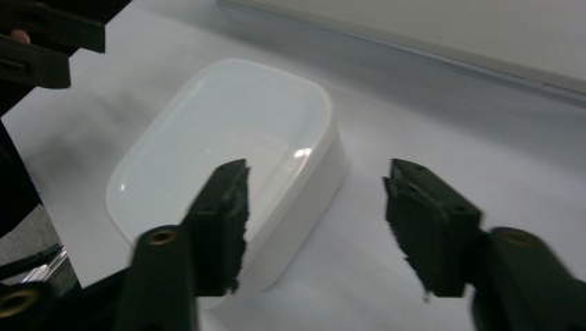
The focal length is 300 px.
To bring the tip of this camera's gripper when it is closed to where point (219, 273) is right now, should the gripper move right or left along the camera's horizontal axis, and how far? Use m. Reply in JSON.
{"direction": "left", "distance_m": 0.028}

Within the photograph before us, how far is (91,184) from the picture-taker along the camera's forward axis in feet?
0.93

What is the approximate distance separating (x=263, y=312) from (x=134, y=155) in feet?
0.41

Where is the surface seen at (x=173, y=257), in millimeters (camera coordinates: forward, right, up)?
(63, -25, -19)

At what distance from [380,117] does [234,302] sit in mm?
156

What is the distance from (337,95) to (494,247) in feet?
0.60

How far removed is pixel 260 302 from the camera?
181 millimetres

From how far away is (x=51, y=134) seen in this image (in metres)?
0.35

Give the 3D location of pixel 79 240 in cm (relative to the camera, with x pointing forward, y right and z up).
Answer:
(25.4, -18.2, -6.5)

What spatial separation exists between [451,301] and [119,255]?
0.23 m

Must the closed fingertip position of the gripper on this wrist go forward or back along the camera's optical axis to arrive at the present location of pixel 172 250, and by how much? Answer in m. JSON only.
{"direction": "back", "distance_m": 0.047}

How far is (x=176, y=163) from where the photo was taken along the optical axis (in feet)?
0.56

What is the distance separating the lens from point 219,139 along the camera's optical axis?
169 mm

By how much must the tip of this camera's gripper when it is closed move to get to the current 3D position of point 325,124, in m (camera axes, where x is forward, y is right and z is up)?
(0.036, 0.007, 0.027)

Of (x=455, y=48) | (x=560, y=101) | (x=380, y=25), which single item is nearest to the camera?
(x=560, y=101)

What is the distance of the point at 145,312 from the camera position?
50 millimetres

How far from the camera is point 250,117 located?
0.548 ft

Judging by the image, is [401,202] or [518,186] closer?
[401,202]

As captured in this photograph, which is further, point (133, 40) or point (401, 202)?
point (133, 40)

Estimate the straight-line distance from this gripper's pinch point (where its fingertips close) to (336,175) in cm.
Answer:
8.8

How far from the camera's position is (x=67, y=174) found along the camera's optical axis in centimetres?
30.3

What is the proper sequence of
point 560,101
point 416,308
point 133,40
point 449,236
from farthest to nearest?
point 133,40
point 560,101
point 416,308
point 449,236

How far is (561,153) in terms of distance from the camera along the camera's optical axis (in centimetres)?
16.2

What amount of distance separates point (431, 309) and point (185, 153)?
15.5cm

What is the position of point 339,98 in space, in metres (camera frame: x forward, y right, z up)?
(0.231, 0.036, 0.051)

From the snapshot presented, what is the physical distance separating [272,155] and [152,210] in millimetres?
74

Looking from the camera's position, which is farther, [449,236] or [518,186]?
[518,186]
